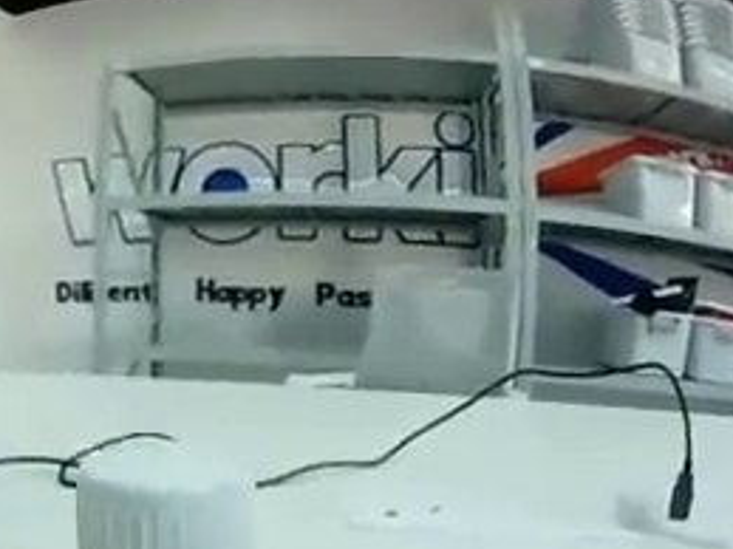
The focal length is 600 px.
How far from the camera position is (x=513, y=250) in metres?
2.012

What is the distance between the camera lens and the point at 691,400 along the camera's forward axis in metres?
2.034

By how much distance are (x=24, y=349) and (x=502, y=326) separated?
2.281 metres

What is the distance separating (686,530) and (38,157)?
3070 mm

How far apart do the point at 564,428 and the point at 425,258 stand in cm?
192.2

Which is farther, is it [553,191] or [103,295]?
[553,191]

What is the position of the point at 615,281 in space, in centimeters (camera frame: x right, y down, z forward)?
(111.5, -2.1, 251.3)

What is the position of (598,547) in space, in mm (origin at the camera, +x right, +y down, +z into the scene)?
(159, 159, 338)

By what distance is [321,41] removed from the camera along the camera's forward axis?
8.736 ft

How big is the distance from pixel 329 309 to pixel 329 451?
2.075m

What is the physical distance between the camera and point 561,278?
2527 millimetres

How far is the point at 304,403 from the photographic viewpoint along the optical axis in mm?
767

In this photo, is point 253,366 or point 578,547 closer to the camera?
point 578,547

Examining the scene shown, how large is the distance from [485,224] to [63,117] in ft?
6.779

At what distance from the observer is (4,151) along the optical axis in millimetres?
2667

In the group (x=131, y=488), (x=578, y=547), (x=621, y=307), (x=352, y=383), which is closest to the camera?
(x=131, y=488)

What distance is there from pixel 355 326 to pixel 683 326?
4.538 feet

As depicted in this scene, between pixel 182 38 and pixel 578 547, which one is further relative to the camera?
pixel 182 38

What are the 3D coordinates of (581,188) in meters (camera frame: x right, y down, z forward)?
(0.964, -0.410, 2.532)

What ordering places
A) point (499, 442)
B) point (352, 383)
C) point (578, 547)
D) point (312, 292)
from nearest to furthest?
point (578, 547) → point (499, 442) → point (352, 383) → point (312, 292)

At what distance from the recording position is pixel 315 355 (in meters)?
2.562

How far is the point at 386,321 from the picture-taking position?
1.794m

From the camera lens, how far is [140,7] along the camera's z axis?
8.917 ft
